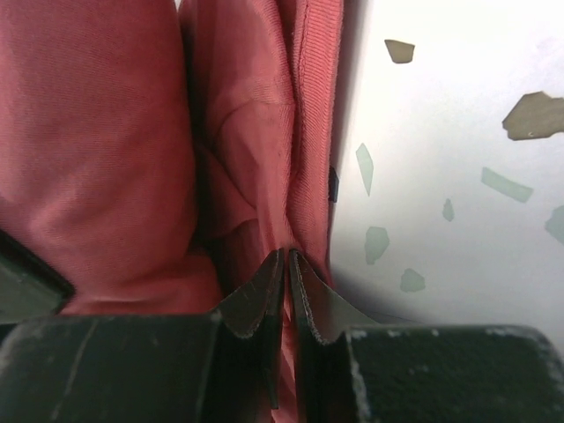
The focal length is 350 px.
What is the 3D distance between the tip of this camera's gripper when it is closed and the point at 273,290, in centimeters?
4.9

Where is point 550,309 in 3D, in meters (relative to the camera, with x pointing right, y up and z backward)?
(0.051, -0.018, -0.067)

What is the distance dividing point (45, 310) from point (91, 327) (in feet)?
0.301

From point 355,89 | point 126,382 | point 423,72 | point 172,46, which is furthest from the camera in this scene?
point 172,46

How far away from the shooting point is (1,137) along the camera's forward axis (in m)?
0.096

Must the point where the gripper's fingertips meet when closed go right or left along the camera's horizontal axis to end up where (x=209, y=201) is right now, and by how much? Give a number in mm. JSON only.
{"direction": "left", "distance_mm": 38}

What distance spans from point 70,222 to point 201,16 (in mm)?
100

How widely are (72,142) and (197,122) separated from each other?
7.4 centimetres

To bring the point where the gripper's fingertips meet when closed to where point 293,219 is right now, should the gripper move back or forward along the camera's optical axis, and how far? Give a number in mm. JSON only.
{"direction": "back", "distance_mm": 18}

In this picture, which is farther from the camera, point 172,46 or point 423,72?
point 172,46

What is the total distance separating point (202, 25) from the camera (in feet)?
0.483

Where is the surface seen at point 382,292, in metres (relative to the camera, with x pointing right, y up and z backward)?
(0.030, -0.024, -0.111)

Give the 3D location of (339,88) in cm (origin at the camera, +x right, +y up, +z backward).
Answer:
(1.6, 3.9, -10.6)

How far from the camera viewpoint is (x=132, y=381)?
0.030 m

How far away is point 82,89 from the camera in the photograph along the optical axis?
104 millimetres

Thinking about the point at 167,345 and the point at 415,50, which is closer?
the point at 167,345

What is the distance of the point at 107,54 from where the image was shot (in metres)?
0.108

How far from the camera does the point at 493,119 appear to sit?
6.8 centimetres

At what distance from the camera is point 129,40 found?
0.113 m

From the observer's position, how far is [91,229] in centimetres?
11.0

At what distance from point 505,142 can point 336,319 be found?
0.166ft

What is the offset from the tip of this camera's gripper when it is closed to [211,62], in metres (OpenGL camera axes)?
(-0.032, 0.085, -0.001)

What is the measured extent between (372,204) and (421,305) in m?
0.032

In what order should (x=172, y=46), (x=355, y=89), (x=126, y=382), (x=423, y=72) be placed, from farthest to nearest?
(x=172, y=46), (x=355, y=89), (x=423, y=72), (x=126, y=382)

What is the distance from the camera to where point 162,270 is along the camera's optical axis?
0.131 metres

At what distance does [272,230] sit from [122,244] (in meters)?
0.054

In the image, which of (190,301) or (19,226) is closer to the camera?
(19,226)
